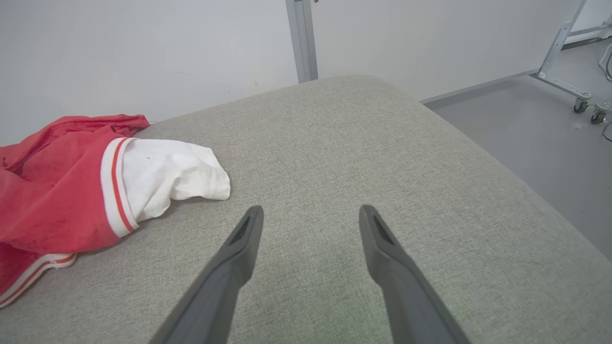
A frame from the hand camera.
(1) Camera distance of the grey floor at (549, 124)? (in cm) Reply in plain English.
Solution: From the viewpoint of this photo, the grey floor at (549, 124) is 85.0 centimeters away.
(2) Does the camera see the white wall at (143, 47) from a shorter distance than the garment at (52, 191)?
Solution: Nope
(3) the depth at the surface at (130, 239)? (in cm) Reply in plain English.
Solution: From the lens, the surface at (130, 239) is about 21.5 centimeters away.
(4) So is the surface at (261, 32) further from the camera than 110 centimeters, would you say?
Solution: Nope
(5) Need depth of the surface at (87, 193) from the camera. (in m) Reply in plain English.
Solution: The range from the camera to the surface at (87, 193) is 0.199 meters.
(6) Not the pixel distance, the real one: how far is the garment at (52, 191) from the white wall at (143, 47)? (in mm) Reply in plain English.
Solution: The Euclidean distance from the garment at (52, 191) to the white wall at (143, 47) measures 364 millimeters.
